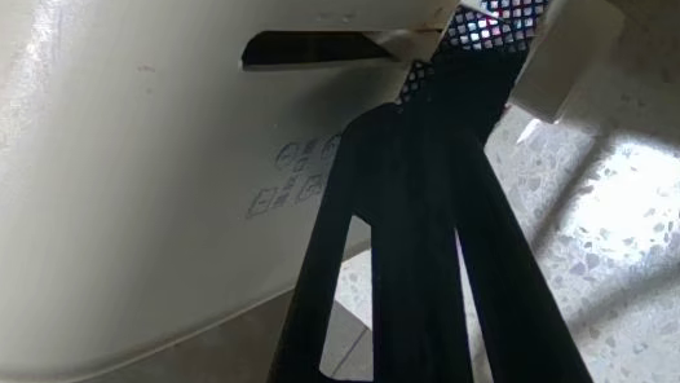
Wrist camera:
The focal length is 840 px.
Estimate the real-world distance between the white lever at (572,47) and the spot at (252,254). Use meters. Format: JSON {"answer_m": 0.086}
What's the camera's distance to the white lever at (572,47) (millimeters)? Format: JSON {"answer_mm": 174}
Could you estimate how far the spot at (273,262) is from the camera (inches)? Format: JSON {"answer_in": 5.4}
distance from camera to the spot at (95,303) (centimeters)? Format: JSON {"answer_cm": 10.5}
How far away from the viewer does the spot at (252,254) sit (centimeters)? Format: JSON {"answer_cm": 12.9}
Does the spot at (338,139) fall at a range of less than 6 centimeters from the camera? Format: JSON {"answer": false}
